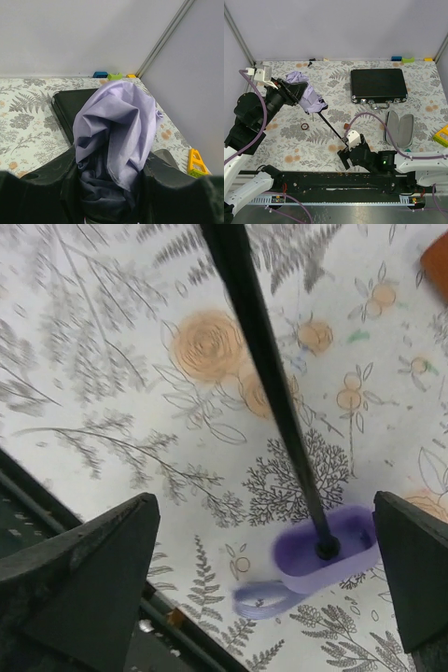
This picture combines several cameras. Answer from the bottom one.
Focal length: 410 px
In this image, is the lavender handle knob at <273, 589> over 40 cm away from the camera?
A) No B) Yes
A

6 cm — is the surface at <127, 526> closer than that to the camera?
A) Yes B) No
B

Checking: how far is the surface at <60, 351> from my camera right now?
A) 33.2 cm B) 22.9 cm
B

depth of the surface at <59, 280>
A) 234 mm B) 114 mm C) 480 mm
A

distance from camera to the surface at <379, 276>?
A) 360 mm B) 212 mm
B

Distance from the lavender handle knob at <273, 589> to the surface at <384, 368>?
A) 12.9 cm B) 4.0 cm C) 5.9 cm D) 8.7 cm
A

